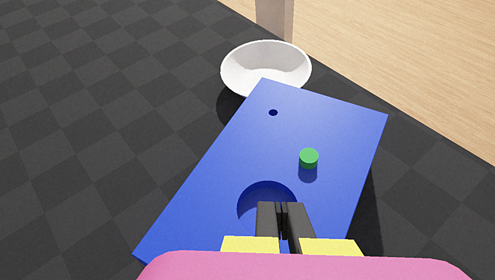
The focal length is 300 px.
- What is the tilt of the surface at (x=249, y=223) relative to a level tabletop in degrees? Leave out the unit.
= 0
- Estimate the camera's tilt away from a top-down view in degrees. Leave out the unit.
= 38
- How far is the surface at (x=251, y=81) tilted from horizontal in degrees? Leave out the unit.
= 0
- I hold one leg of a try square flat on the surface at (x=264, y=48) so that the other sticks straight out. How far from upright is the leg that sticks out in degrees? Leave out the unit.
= 55
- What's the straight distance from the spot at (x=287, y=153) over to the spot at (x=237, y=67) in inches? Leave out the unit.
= 8
